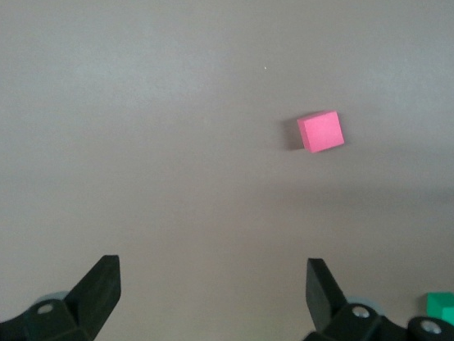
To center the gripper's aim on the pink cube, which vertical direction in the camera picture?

up

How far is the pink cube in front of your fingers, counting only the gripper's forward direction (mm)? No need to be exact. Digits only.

396

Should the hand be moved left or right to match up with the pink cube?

right

